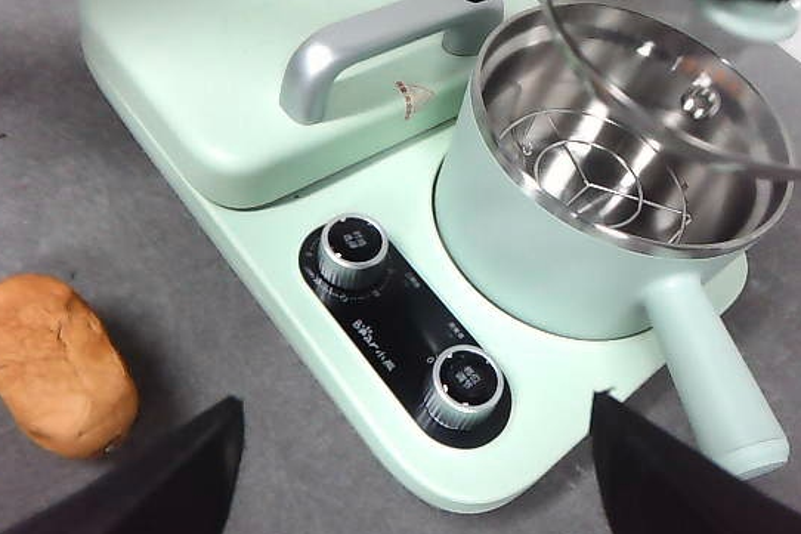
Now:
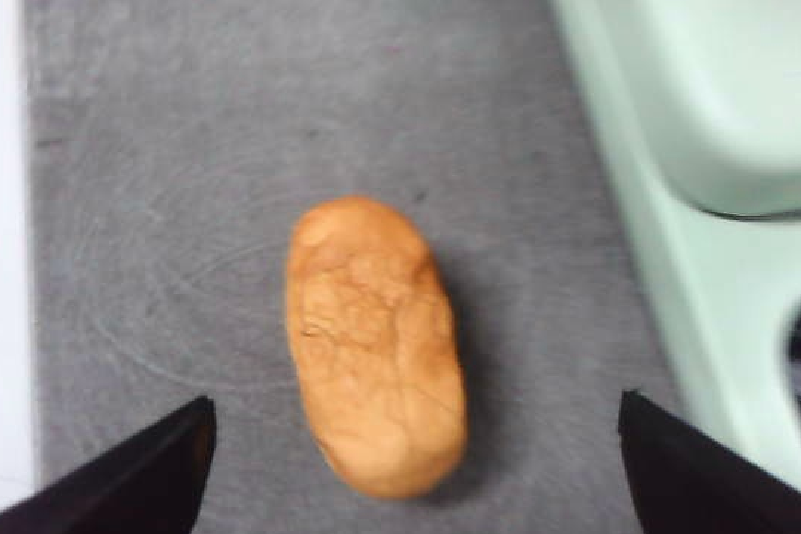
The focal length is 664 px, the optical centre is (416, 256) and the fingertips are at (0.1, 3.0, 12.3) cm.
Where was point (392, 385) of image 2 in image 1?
[69, 372]
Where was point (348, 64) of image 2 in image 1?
out of view
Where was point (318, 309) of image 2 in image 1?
[3, 349]
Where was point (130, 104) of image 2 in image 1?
out of view
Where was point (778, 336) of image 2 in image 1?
[296, 261]
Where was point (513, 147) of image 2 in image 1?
[132, 223]
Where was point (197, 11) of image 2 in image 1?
out of view
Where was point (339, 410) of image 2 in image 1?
[37, 402]
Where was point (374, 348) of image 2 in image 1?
[50, 356]
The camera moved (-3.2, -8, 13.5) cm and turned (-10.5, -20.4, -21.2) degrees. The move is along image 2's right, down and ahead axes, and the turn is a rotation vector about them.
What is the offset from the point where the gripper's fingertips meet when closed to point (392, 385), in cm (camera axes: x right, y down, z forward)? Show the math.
Match in image 1: (69, 372)
Lens distortion: small
Without the rotation = (69, 372) rotated by (10.5, 20.4, 21.2) degrees = (333, 167)
Disparity in y = 167 - 385 = -218 px
Pixels from centre = 167 - 256 = -89 px
Depth = (focal length × move down - pixels from centre × move ahead) / disparity = (664 × (-8) - (-89) × 13.5) / (-218) = (-5312 - (-1201.5)) / (-218) = -4110.5 / (-218) = 18.9 cm
Right of the camera = (x - centre x) × depth / focal length = (392 - 416) × 18.9 / 664 = -0.7 cm
Down from the camera = (y - centre y) × depth / focal length = (385 - 256) × 18.9 / 664 = 3.7 cm
From the fingertips = (right, down, depth) - fingertips = (-0.7, 3.7, 18.9) - (0.1, 3.0, 12.3) = (-0.8, 0.7, 6.6) cm
If I closed now, would that point be between the fingertips? no
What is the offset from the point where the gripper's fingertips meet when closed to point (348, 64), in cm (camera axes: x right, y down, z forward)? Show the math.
Match in image 1: out of view, so can't triangulate
Depth ≈ 27.9 cm
Right of the camera = (x - centre x) × depth / focal length = (348 - 416) × 27.9 / 664 = -2.9 cm
Down from the camera = (y - centre y) × depth / focal length = (64 - 256) × 27.9 / 664 = -8.1 cm
From the fingertips = (right, down, depth) - fingertips = (-2.9, -8.1, 27.9) - (0.1, 3.0, 12.3) = (-3.0, -11.1, 15.6) cm
If I closed now, would that point be between the fingertips? no
